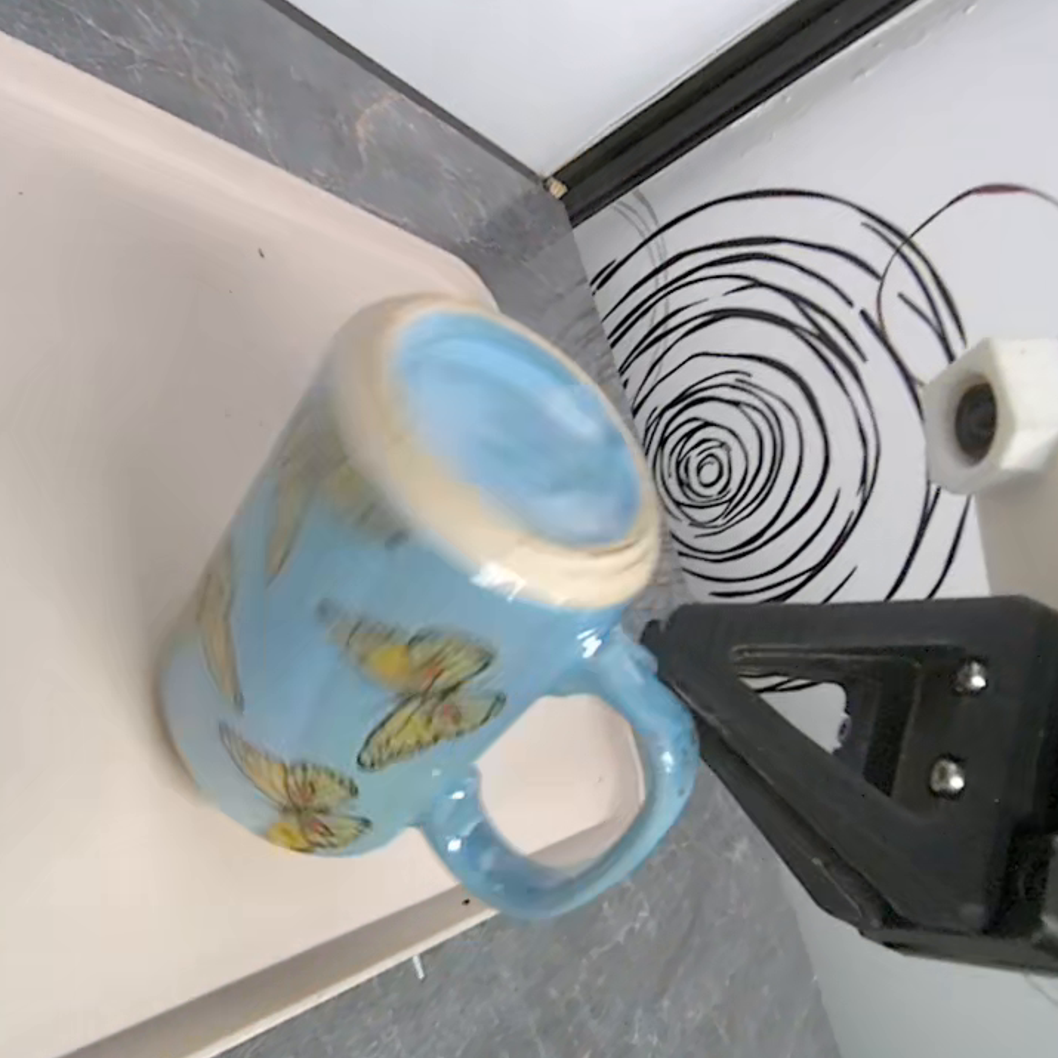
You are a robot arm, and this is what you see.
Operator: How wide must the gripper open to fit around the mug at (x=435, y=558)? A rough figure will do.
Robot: Somewhere near 11 cm.
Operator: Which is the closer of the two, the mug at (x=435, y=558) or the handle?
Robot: The mug is closer to the camera.
